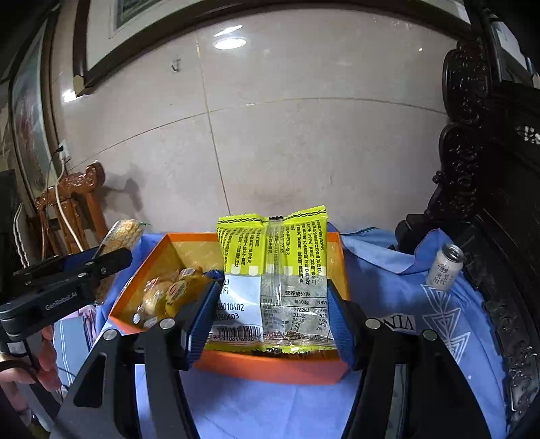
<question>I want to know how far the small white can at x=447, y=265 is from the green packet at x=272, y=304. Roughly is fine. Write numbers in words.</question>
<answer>Thirty-six centimetres</answer>
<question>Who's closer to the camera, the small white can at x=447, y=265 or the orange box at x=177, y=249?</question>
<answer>The small white can</answer>
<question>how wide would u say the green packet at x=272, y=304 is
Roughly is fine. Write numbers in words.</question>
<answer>Six centimetres</answer>
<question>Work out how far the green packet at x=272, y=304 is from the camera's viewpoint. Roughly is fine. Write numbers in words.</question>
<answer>Eleven centimetres</answer>
